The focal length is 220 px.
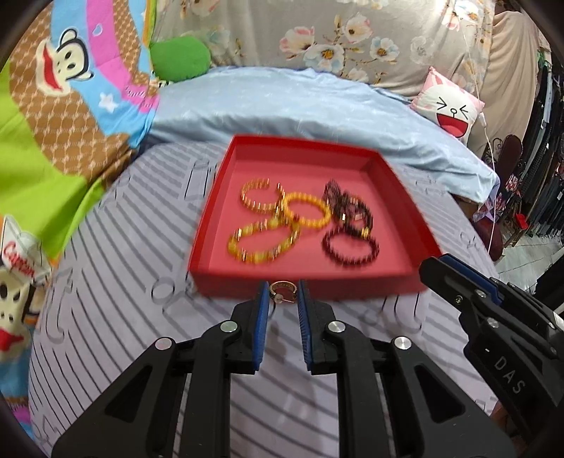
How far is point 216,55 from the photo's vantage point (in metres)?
0.844

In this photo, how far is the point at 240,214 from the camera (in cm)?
25.8

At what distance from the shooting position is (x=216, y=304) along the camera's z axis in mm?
181

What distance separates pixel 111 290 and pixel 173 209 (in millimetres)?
131

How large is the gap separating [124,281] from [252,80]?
0.865m

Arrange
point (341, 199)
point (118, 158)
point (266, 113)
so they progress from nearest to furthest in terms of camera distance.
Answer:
1. point (341, 199)
2. point (118, 158)
3. point (266, 113)

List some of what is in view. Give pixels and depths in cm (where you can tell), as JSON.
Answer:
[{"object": "small gold hoop earring", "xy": [282, 289]}, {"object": "shallow red tray", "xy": [394, 282], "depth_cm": 17.2}]

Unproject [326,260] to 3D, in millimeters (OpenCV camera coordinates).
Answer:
(47, 34, 225)

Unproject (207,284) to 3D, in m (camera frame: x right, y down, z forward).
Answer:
(-0.061, 0.045, 0.164)

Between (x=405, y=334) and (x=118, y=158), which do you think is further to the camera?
(x=118, y=158)

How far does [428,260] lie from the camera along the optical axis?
0.114 meters

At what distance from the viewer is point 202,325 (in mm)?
166

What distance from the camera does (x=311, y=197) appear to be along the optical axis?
0.285 metres

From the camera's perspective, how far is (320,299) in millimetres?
190

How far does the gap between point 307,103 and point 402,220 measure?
1.489 ft

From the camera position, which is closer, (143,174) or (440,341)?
(440,341)

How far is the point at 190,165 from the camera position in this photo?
0.329 metres

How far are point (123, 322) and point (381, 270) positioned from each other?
27.3 centimetres
